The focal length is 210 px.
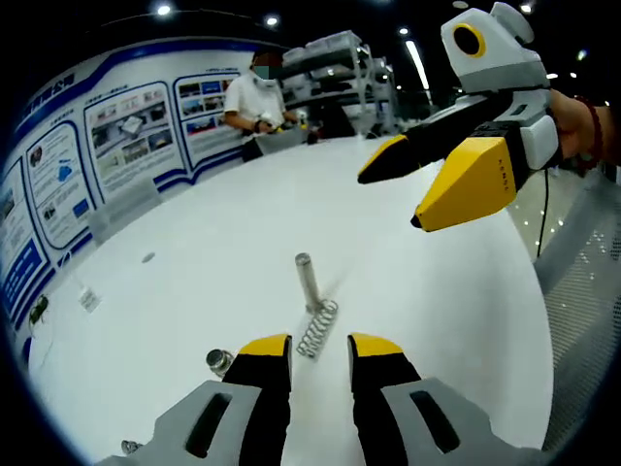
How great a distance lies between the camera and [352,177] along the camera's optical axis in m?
0.50

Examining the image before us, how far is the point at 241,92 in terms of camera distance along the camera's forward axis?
1084mm

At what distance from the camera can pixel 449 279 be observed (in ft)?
0.57

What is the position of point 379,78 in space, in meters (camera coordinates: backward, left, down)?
(-2.596, -1.085, -2.719)

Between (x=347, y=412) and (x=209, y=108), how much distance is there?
2630mm

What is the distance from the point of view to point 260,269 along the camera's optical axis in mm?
239

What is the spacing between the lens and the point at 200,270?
0.836 feet

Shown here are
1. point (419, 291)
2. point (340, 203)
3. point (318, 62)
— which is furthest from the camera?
point (318, 62)

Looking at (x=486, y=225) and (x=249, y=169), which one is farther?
(x=249, y=169)

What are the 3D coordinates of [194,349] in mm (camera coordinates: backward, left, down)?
(-147, 114, 104)

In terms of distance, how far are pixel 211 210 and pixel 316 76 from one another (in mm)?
3745

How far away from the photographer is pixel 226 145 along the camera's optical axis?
214.3 centimetres

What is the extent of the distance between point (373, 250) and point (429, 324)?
0.11m

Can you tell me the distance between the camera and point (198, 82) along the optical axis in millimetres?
1517

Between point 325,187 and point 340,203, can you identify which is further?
point 325,187

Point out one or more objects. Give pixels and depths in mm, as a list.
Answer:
- spring (316, 327): 157 mm
- upright pin (308, 282): 155 mm

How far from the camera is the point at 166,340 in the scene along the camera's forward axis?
0.15 metres

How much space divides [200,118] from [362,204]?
7.597 ft
